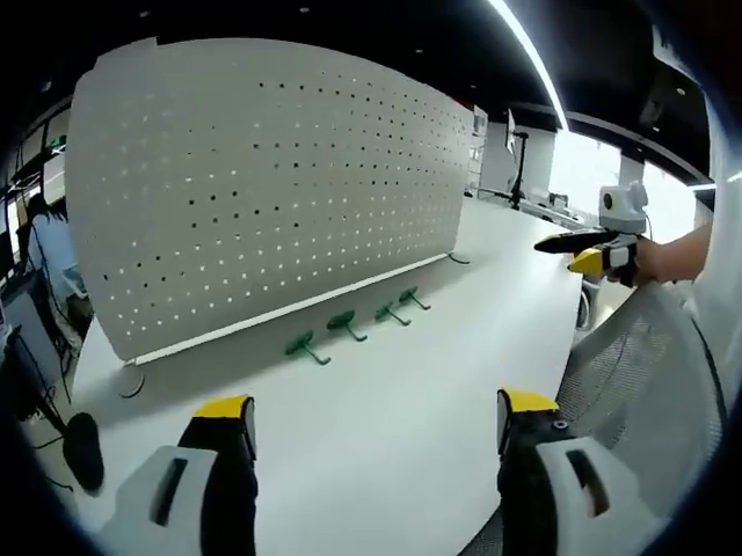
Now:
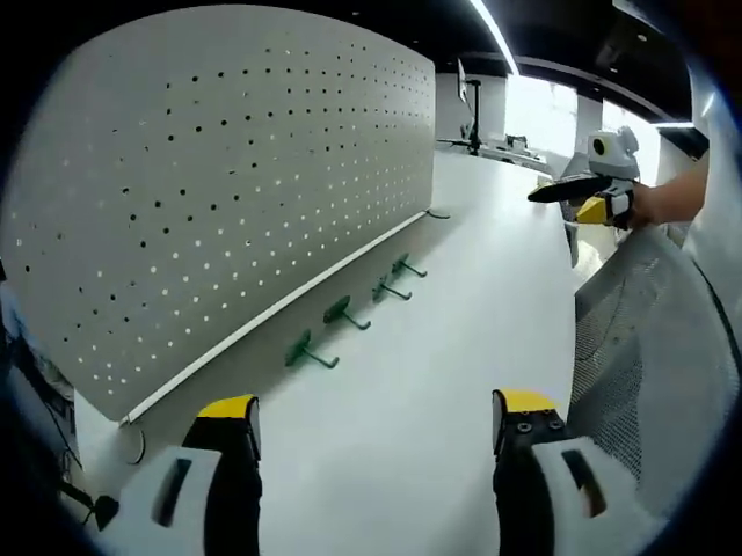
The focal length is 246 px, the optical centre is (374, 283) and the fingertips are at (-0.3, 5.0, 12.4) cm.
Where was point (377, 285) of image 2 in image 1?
[381, 308]
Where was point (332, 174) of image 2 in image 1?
[361, 205]
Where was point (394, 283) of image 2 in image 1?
[398, 309]
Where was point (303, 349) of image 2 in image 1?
[303, 345]
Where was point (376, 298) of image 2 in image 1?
[378, 318]
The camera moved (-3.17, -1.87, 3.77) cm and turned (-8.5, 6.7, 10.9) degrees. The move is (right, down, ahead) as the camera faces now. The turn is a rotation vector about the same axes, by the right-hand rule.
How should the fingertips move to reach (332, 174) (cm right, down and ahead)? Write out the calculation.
In image 1: (361, 205)
Lens distortion: too large to triangulate
Depth ≈ 29.3 cm
Right of the camera ≈ -5.4 cm
Down from the camera ≈ -14.1 cm
Offset = (right, down, depth) − fingertips = (-5.4, -14.1, 29.3) − (-0.3, 5.0, 12.4) = (-5.1, -19.1, 16.9) cm
Between the fingers? no
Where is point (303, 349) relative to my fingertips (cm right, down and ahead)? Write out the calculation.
In image 1: (303, 345)
Lens distortion: small
With the camera's turn undone = (303, 345) rotated by (8.5, -6.7, -10.9) degrees = (283, 324)
Parallax in y = 324 − 349 = -25 px
Pixels from centre = 324 − 283 = 41 px
Depth = (focal length × move down − pixels from centre × move ahead) / parallax = (246 × (-1.87) − 41 × 3.77) / (-25) = (-460.02 − 154.57) / (-25) = -614.59 / (-25) = 24.6 cm
Right of the camera ≈ -7.5 cm
Down from the camera ≈ 7.0 cm
Offset = (right, down, depth) − fingertips = (-7.5, 7.0, 24.6) − (-0.3, 5.0, 12.4) = (-7.2, 2.0, 12.2) cm
Between the fingers? no
